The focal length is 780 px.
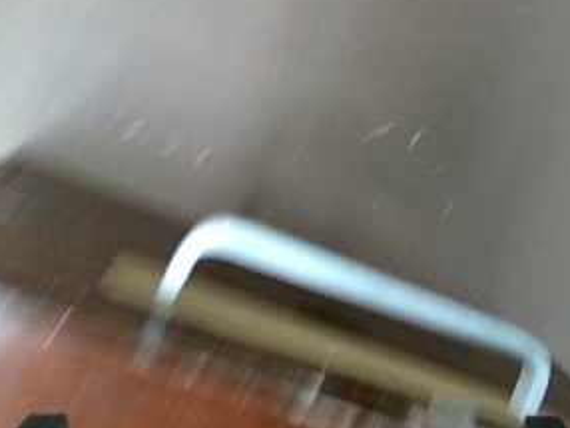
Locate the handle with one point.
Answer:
(351, 295)

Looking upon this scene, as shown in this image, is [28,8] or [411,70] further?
[411,70]

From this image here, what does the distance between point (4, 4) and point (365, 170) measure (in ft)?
0.72

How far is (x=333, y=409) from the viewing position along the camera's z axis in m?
0.26

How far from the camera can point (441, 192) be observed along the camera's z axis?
0.47m

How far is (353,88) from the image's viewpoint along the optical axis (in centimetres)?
44.6

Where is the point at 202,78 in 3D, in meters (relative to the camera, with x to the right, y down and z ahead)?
(-0.046, -0.077, 0.436)

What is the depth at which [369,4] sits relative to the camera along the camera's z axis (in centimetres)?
43.8

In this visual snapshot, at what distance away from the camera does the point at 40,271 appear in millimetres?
267

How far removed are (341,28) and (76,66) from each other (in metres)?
0.15

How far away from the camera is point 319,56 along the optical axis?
0.44 m

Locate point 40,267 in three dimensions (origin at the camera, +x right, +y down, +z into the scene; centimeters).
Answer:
(-8.2, 1.8, 27.1)

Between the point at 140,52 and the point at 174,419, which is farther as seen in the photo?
the point at 140,52

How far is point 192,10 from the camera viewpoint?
0.43m

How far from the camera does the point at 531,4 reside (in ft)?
1.47

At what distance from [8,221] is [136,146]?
0.461ft

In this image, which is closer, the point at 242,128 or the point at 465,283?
the point at 242,128

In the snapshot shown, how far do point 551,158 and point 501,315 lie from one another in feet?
0.34
